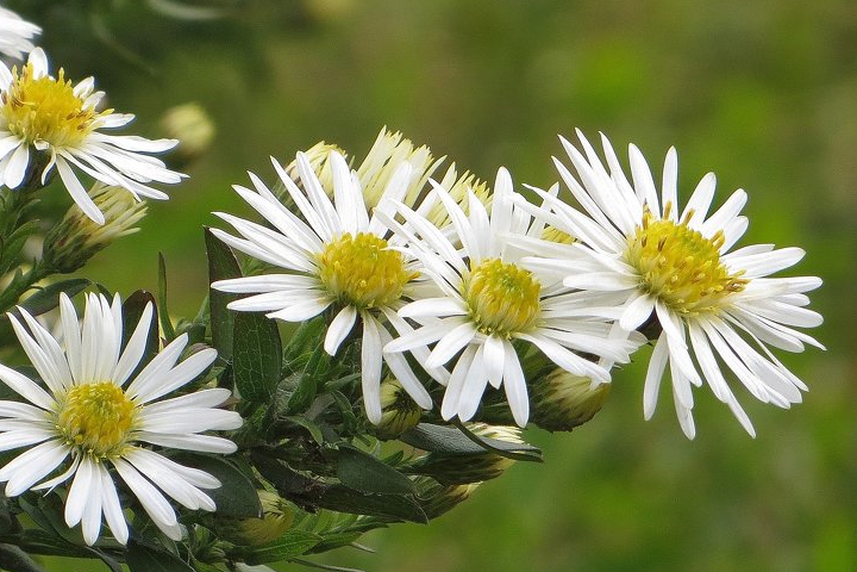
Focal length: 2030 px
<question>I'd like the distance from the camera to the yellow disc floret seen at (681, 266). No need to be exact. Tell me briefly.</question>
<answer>Around 14 cm.</answer>
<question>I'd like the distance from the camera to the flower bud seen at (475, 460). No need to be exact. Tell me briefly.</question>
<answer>Around 15 cm.</answer>
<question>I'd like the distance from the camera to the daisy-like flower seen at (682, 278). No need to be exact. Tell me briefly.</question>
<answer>Around 14 cm.</answer>
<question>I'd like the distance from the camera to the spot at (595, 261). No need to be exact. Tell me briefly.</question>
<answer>Around 14 cm.</answer>
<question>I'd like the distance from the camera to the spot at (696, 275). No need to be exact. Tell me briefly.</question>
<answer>Around 14 cm.</answer>
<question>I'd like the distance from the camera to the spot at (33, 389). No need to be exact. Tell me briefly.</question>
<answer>Around 14 cm.</answer>
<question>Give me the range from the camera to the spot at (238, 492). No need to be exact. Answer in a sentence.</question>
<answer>It's 14 cm away.</answer>
